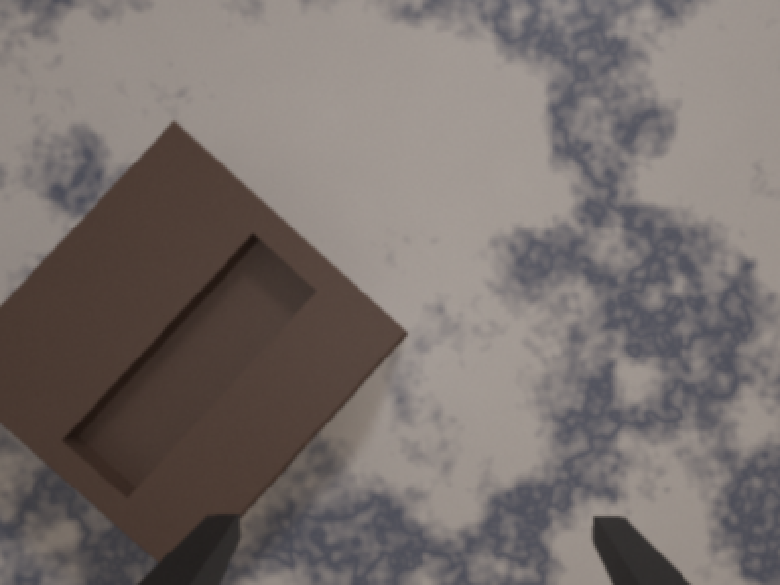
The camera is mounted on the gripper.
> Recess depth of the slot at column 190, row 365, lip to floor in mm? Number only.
6
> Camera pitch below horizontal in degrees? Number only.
84
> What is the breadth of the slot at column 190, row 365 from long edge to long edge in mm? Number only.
18
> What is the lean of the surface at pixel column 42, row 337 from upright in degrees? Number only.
90
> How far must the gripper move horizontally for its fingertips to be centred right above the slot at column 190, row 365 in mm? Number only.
51
